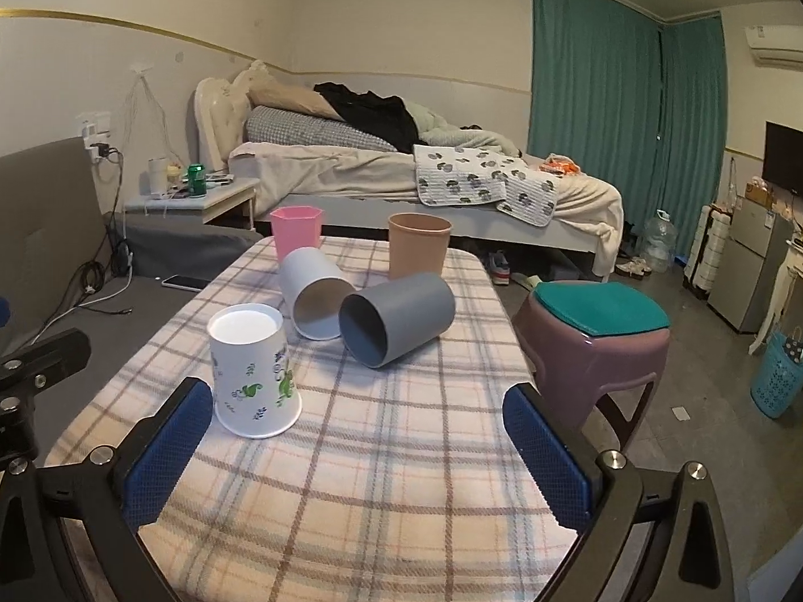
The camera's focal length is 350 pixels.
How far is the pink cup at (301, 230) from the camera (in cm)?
46.4
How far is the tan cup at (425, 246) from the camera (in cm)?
45.7
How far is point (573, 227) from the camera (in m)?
1.43
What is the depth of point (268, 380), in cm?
22.2
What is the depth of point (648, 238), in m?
2.07
